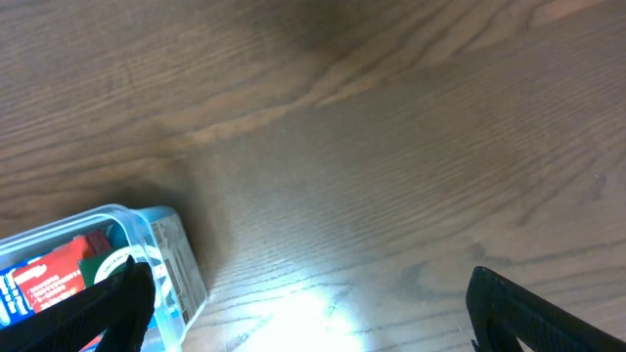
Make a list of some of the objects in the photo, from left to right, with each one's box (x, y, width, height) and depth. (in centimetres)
clear plastic container: [0, 204, 206, 148], 25.7 cm
red packet: [13, 236, 81, 77], 26.1 cm
green packet: [78, 246, 51, 40], 24.8 cm

